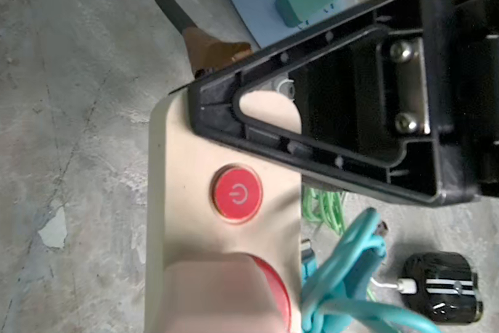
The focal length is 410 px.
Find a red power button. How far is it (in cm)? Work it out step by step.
Pixel: (236, 193)
Edge pixels: (210, 192), (262, 195)
Apparent size = √((262 − 210)² + (195 − 192)²) = 52 px
True size ≈ 1.6 cm
Depth = focal length × true size / apparent size = 410 × 1.6 / 52 = 12.6 cm
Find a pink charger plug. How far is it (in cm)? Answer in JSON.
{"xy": [224, 315], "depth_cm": 7.7}
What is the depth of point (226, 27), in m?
0.344
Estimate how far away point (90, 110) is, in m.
0.266
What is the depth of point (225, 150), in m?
0.125
